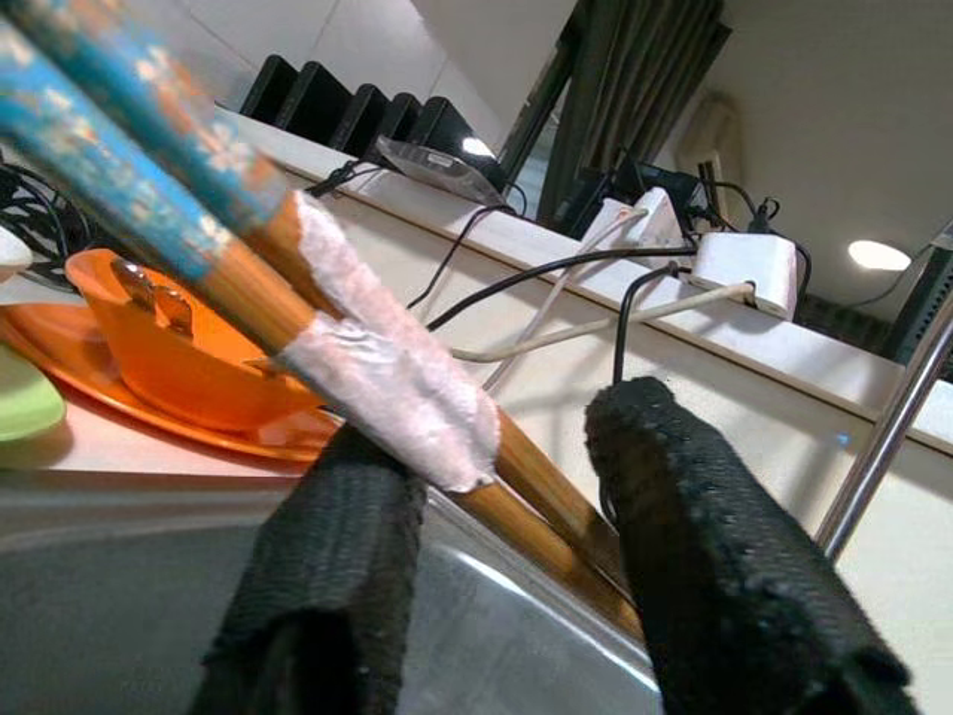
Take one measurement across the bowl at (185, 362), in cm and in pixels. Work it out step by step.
Real size ≈ 14.6 cm
Opposite edges: (67, 264), (262, 425)
Size in the image = √((262 − 67)² + (425 − 264)²) = 253 px
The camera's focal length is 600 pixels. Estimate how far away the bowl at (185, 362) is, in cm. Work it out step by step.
Depth = focal length × real size ÷ size in the image = 600 × 14.6 ÷ 253 = 34.6 cm
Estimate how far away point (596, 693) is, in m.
0.328
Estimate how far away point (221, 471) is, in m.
0.331
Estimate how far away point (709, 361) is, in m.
0.473
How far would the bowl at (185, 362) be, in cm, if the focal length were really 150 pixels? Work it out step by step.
Depth = focal length × real size ÷ size in the image = 150 × 14.6 ÷ 253 = 8.7 cm
